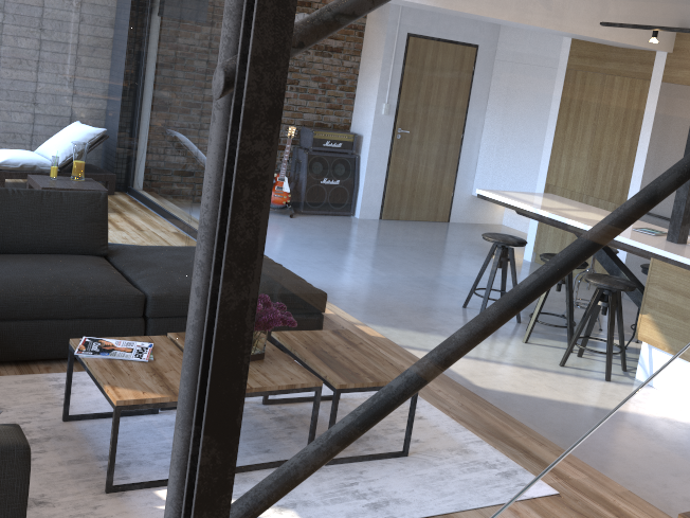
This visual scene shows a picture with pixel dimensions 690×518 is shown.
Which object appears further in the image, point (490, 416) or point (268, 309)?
point (490, 416)

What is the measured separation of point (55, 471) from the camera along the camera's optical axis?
350 centimetres

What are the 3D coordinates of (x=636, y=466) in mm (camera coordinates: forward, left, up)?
(4789, -1496, -1064)

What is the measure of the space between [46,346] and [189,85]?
279 centimetres

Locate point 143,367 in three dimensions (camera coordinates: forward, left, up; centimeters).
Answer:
(366, 77, -41)

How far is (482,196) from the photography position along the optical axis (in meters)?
0.72

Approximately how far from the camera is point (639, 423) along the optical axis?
213 inches

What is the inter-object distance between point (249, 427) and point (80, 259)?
4547 mm

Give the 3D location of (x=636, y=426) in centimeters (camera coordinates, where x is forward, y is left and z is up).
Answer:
(536, -168, -96)

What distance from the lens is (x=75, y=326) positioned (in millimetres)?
4514

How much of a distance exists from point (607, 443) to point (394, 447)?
460cm

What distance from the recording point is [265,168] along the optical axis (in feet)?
2.03

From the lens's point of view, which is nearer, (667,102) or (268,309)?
(268,309)

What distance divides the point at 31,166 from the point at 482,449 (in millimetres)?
6303

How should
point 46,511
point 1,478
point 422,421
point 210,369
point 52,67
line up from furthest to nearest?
point 52,67, point 46,511, point 1,478, point 422,421, point 210,369

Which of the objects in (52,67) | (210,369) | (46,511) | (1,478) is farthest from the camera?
(52,67)

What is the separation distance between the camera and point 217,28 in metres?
6.64

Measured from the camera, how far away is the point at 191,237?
22.9ft

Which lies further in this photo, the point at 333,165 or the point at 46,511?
the point at 46,511

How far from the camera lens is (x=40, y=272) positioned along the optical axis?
4.62 m

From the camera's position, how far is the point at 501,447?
2.64 ft

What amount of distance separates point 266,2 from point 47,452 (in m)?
3.35

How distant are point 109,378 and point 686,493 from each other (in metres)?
2.83
